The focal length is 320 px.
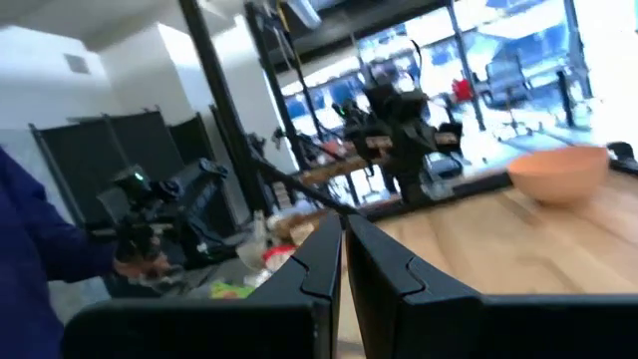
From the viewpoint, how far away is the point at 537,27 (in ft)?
13.50

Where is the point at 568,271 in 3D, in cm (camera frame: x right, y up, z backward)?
(30.5, -11.5, -39.1)

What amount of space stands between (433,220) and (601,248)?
0.952ft

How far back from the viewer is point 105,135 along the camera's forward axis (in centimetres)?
288.1

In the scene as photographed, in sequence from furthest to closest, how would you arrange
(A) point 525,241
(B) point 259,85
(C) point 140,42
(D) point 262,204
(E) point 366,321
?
1. (C) point 140,42
2. (B) point 259,85
3. (D) point 262,204
4. (A) point 525,241
5. (E) point 366,321

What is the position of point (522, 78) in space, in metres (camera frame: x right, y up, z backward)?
(2.662, 1.276, -4.182)

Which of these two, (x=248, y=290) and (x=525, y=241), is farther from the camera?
(x=525, y=241)

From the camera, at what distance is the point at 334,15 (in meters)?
4.23

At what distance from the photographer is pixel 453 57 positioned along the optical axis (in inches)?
165.65

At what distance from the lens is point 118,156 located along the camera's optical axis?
9.641 feet

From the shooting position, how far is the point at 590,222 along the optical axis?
472mm

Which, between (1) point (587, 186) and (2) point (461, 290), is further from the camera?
(1) point (587, 186)

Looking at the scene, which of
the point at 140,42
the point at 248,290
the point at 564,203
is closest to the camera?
the point at 248,290

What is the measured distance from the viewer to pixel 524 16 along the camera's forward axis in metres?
4.11

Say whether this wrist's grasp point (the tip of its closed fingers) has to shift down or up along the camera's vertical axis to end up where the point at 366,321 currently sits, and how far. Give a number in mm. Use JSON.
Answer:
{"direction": "down", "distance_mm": 22}

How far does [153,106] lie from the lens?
3559 millimetres

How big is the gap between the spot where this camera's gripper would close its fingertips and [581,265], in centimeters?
43.1

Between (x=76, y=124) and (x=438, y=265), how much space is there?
10.195 feet

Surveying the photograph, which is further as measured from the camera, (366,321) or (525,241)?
(525,241)

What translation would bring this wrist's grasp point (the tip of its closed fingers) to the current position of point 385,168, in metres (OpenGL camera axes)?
(0.140, 0.038, -0.616)

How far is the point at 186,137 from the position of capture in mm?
3546

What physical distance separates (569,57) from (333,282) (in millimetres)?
5397

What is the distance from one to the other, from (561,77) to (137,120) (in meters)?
5.05

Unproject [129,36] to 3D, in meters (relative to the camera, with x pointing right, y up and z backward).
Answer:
(-2.036, 1.518, -3.490)

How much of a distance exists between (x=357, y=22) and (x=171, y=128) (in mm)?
2657

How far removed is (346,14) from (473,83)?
187.8 centimetres

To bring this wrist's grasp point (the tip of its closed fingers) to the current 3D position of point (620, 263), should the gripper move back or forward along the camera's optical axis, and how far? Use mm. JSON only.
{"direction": "forward", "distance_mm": 266}
